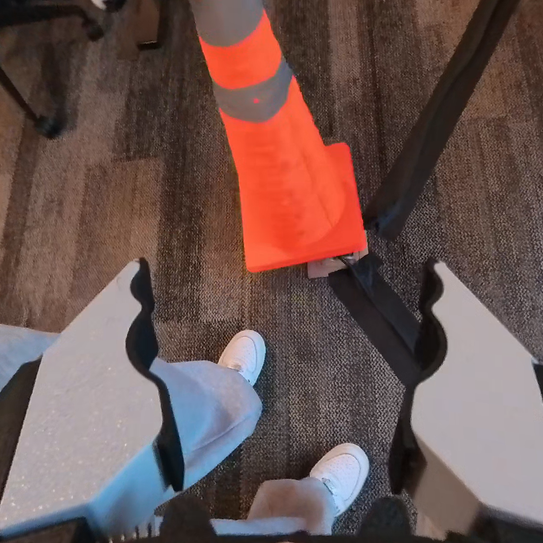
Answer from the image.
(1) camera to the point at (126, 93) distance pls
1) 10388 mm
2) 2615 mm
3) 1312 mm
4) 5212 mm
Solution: 3
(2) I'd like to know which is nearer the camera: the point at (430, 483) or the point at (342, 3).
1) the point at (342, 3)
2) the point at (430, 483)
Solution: 2
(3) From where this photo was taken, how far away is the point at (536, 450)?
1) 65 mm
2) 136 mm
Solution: 1
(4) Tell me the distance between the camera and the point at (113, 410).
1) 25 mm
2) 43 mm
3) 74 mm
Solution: 3
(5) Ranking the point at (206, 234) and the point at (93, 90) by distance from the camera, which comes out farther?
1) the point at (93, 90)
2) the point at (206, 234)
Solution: 1
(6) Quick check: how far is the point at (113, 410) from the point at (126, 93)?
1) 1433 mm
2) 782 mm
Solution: 1
